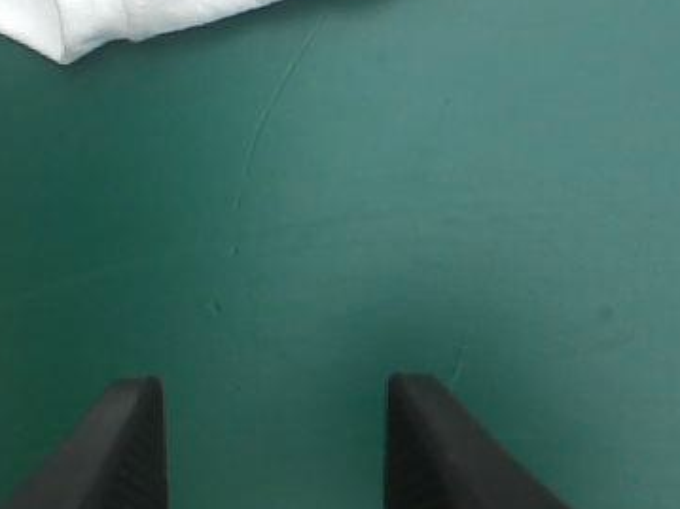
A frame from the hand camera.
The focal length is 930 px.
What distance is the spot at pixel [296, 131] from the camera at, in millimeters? The depth is 257 millimeters.
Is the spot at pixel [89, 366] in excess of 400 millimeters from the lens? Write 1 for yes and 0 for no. 0
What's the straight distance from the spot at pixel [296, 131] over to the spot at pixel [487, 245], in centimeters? Roughly 6.0 centimeters.
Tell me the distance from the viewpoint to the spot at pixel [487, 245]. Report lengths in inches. I'd estimate 9.8 inches.
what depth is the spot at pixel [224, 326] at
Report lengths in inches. It's 10.0 inches away.
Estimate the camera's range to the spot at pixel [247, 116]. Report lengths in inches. Close to 10.2 inches.
